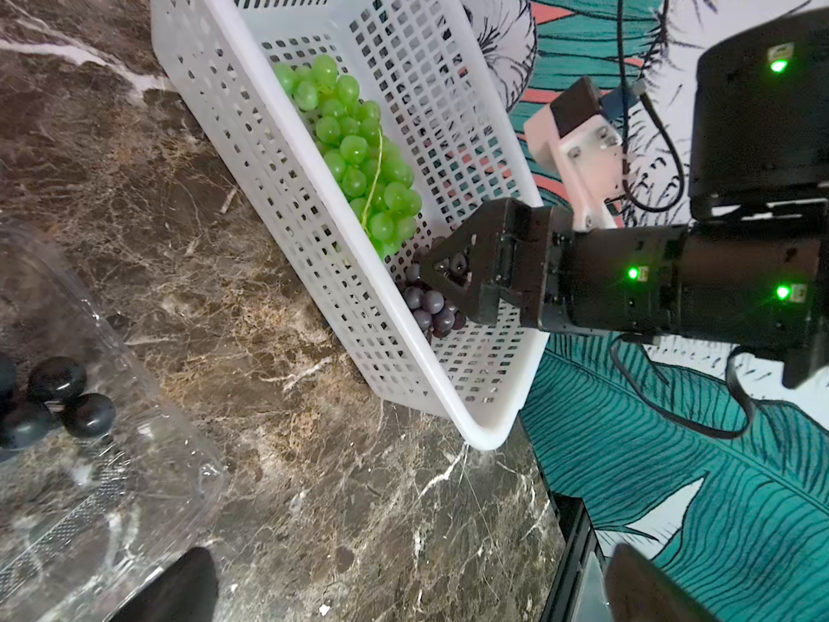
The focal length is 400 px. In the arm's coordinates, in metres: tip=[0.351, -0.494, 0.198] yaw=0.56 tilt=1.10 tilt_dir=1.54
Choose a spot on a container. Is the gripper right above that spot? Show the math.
Container: pixel (33, 539)
Going straight down, the gripper lands at: (156, 533)
Offset right in the picture ~ -0.049 m
Offset up in the picture ~ 0.000 m
Picture right, in the arm's axes = (cos(yaw), sin(yaw)) = (cos(0.56), sin(0.56)) = (0.847, 0.531)
Picture up, in the arm's axes = (-sin(yaw), cos(yaw)) = (-0.531, 0.847)
Move = offset right * picture right + offset up * picture up = -0.049 * (0.847, 0.531) + 0.000 * (-0.531, 0.847) = (-0.042, -0.026) m
New position = tip + move = (0.351, -0.494) + (-0.042, -0.026) = (0.309, -0.520) m
Distance to move = sqrt((-0.042)**2 + (-0.026)**2) = 0.049 m
Lined up (within 0.02 m)? 0.049 >= 0.02, so no
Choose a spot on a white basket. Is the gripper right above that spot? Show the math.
White basket: pixel (399, 38)
Going straight down, the gripper lands at: (156, 533)
Offset right in the picture ~ 0.103 m
Offset up in the picture ~ 0.388 m
Picture right, in the arm's axes = (cos(yaw), sin(yaw)) = (cos(0.56), sin(0.56)) = (0.847, 0.531)
Picture up, in the arm's axes = (-sin(yaw), cos(yaw)) = (-0.531, 0.847)
Move = offset right * picture right + offset up * picture up = 0.103 * (0.847, 0.531) + 0.388 * (-0.531, 0.847) = (-0.119, 0.383) m
New position = tip + move = (0.351, -0.494) + (-0.119, 0.383) = (0.232, -0.111) m
Distance to move = sqrt((-0.119)**2 + 0.383**2) = 0.401 m
Lined up (within 0.02 m)? 0.401 >= 0.02, so no
